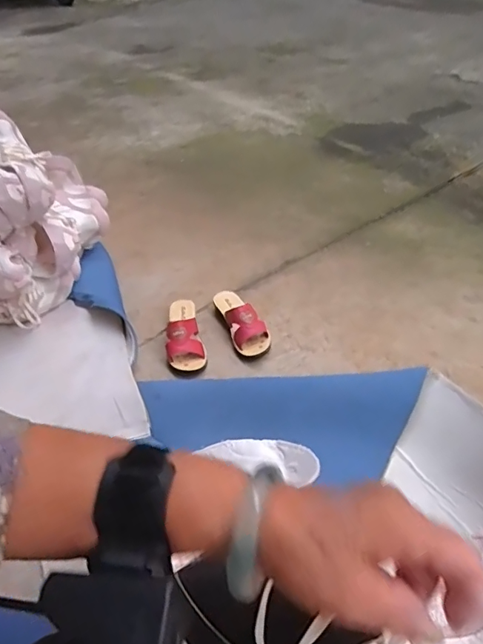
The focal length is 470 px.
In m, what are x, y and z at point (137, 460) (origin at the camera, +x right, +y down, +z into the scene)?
(-0.054, 0.073, 0.248)

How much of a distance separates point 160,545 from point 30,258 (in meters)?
1.067

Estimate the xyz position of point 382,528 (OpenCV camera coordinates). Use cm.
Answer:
(6.5, 9.6, 22.0)

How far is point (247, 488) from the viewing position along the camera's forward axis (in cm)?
23.5

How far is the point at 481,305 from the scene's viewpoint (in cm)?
117.4

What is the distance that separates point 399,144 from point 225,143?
683mm

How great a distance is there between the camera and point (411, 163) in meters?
1.762

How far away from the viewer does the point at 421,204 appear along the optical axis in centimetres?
149.8

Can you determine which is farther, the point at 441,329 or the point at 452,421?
the point at 441,329

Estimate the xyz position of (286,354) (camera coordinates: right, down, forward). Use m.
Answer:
(0.104, 0.076, 1.097)

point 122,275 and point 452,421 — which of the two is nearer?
point 452,421

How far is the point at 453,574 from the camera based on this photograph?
222 mm

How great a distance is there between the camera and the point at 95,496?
236mm

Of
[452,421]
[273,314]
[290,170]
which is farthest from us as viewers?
[290,170]

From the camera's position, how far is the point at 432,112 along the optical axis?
2.064 m

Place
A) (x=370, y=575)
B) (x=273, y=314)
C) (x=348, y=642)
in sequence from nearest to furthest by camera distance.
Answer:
(x=370, y=575), (x=348, y=642), (x=273, y=314)

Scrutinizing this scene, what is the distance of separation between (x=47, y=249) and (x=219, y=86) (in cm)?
150.8

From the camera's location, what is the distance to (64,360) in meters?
1.064

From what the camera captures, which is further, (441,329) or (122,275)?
(122,275)

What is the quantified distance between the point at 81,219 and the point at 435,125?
60.44 inches

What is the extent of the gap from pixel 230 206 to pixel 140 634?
1.365m

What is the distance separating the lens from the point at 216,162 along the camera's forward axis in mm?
1777

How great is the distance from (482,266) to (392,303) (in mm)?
291
